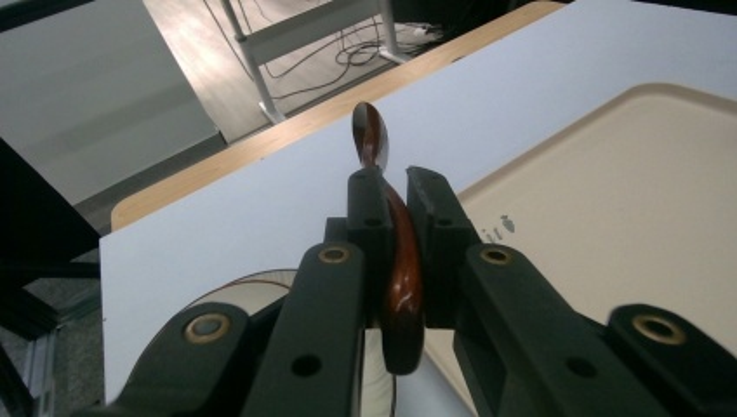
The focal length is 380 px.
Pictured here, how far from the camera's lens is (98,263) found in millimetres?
1253

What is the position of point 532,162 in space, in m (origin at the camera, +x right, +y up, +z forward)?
(0.159, 0.045, 0.364)

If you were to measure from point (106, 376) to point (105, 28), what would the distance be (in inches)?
59.61

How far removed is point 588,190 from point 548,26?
14.46 inches

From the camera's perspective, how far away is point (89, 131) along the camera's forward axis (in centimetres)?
149.6

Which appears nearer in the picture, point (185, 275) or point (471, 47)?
point (185, 275)

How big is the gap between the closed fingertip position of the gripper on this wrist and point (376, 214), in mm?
19

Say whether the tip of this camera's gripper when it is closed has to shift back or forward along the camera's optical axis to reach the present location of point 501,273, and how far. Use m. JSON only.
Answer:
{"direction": "back", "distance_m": 0.036}

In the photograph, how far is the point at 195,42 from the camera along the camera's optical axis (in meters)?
3.121

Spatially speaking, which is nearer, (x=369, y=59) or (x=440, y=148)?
(x=440, y=148)

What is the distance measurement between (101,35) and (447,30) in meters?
1.592

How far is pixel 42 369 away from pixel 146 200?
1030 mm

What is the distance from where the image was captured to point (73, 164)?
5.026 ft

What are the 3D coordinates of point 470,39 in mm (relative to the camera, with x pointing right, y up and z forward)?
(173, 289, 640)

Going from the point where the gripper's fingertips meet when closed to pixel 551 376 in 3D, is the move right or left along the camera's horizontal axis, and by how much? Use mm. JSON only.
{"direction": "right", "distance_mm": 20}

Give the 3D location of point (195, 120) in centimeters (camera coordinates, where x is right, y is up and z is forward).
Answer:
(-78.0, 39.7, 169.3)

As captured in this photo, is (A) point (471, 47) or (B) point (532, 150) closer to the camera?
(B) point (532, 150)

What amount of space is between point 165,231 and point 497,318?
1.379 feet

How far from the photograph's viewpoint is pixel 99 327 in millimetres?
1199

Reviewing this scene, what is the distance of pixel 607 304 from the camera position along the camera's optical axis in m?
0.254

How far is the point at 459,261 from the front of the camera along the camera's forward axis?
8.5cm

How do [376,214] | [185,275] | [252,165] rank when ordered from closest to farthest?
[376,214], [185,275], [252,165]

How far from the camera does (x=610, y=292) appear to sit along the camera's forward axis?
0.849 feet

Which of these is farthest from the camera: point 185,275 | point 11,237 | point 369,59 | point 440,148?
point 369,59

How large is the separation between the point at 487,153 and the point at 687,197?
16.8cm

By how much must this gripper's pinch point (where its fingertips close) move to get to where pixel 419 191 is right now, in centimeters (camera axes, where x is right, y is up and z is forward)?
(0.9, 0.0, -0.7)

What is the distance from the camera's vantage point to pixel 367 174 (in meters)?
0.118
